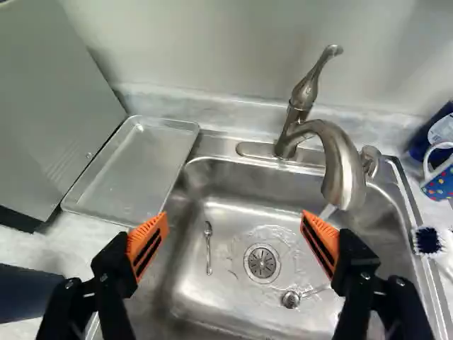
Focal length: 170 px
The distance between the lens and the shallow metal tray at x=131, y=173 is 44.4 cm.
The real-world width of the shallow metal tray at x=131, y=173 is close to 32.5 cm.
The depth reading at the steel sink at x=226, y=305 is 46.6 cm.
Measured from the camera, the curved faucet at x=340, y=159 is 21.0 cm away.
